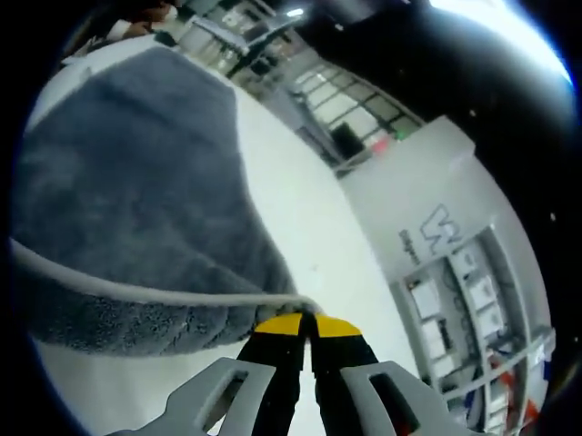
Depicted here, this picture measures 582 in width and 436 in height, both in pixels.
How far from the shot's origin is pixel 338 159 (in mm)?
2557

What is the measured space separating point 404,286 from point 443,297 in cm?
77.5

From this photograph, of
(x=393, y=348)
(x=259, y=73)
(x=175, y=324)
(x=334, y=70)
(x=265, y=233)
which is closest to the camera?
(x=175, y=324)

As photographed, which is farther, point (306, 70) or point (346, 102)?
point (306, 70)

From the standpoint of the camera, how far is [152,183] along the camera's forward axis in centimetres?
14.7

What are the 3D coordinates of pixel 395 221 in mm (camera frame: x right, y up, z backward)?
(1211, 71, -2361)

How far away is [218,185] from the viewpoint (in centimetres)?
23.5

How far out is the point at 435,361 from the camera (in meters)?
1.309

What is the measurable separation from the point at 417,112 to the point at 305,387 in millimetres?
3882

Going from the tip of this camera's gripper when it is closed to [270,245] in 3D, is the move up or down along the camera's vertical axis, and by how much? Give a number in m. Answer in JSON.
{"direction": "up", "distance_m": 0.029}

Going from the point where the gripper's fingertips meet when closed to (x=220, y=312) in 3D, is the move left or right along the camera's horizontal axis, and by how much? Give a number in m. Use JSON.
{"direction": "left", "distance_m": 0.063}

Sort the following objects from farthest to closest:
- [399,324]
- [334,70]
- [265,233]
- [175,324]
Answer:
[334,70]
[399,324]
[265,233]
[175,324]

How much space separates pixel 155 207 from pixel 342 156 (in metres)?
2.741

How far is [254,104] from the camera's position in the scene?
1.927 feet

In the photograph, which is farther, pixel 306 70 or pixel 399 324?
pixel 306 70

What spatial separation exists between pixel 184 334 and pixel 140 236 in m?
0.087

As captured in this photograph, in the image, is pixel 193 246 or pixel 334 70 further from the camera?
pixel 334 70

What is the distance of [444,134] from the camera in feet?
6.638

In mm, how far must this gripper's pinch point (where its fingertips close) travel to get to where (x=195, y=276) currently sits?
101

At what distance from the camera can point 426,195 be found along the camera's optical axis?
7.083 feet

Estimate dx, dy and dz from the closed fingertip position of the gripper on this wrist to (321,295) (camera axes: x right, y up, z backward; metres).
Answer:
(0.018, -0.059, -0.175)

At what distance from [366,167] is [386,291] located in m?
2.378

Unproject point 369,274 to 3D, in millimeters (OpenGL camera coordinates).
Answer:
(219, -160, -602)

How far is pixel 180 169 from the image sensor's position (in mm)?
189

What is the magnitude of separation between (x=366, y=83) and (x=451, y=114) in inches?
89.84

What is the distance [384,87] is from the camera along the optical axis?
301.1 centimetres

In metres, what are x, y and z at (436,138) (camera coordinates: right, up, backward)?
(1.935, 1.281, -2.095)
